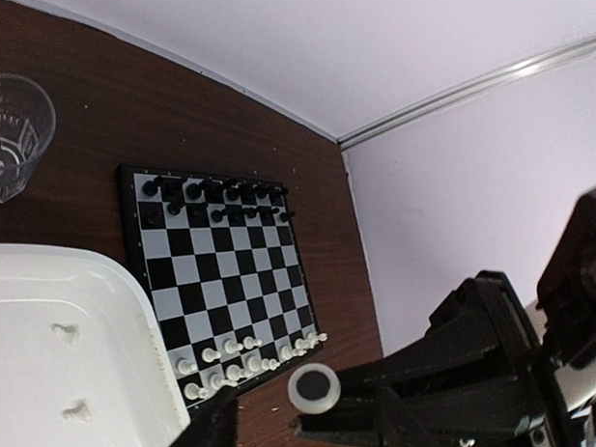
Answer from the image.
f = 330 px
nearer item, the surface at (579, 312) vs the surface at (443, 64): surface at (579, 312)
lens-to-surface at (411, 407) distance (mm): 92
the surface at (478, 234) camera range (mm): 639
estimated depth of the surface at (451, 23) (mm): 477
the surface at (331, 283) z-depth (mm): 597
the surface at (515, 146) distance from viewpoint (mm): 603
